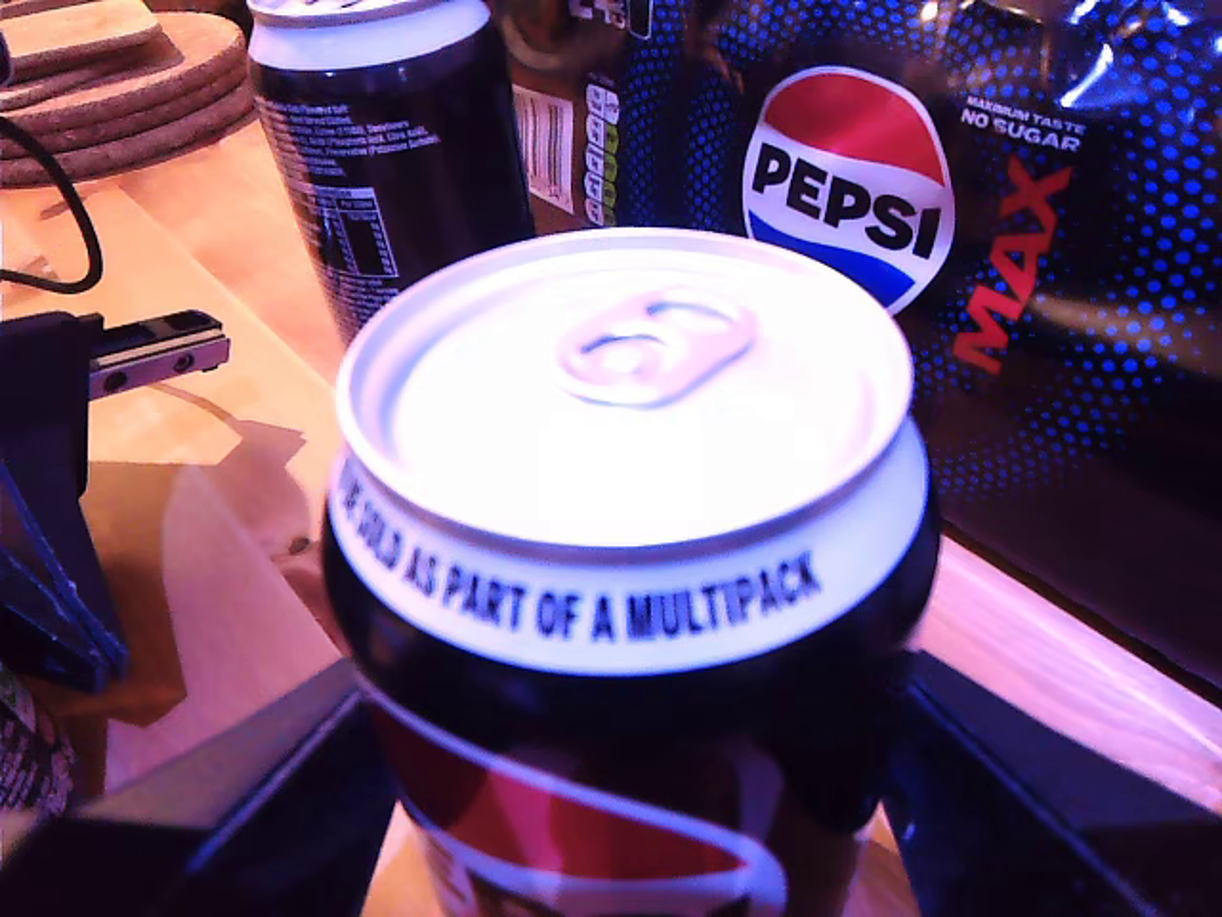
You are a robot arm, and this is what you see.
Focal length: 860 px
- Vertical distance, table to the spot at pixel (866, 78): 98mm
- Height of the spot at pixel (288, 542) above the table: 0mm
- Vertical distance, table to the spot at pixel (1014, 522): 18mm
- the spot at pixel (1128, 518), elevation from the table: 34mm
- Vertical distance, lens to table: 160mm
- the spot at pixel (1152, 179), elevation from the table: 93mm
